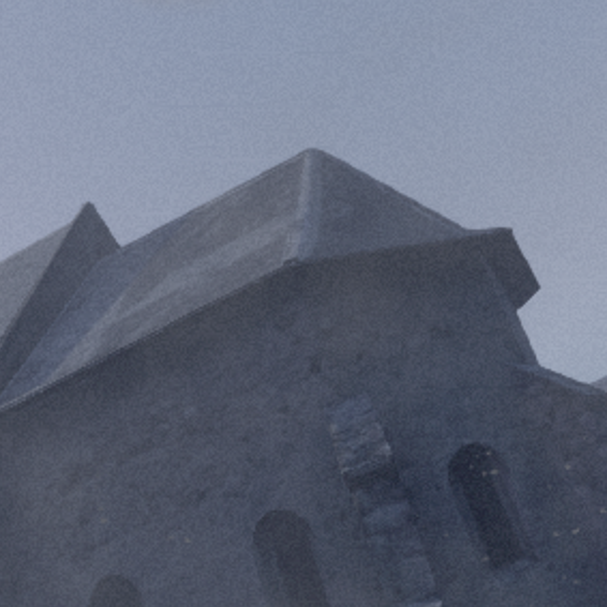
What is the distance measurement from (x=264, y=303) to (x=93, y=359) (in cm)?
308

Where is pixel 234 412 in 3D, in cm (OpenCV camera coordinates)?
(-94, 168, 1074)

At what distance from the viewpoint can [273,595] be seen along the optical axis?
391 inches

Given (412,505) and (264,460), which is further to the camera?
(264,460)

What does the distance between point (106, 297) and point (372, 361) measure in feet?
21.7

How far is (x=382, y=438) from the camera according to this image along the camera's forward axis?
8887 millimetres

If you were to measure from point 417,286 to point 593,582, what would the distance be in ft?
17.5

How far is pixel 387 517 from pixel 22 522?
6606mm

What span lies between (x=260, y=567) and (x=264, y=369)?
9.37 feet

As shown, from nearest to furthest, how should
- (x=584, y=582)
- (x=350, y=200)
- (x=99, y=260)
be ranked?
(x=584, y=582) → (x=350, y=200) → (x=99, y=260)

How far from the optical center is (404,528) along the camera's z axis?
8208mm

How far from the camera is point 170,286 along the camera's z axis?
43.1 feet

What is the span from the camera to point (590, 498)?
9.53 meters

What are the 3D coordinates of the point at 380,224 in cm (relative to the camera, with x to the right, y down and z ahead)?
(144, -138, 1223)

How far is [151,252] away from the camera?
1586cm

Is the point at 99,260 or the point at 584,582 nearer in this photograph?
the point at 584,582

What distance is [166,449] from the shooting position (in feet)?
36.5

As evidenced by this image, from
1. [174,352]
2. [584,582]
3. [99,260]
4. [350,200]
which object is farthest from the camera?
[99,260]

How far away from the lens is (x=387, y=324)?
10754 millimetres

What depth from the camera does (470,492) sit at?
9814 millimetres

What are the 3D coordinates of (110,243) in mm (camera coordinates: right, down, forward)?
(-4615, -1447, 18699)

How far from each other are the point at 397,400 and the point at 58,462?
566 centimetres
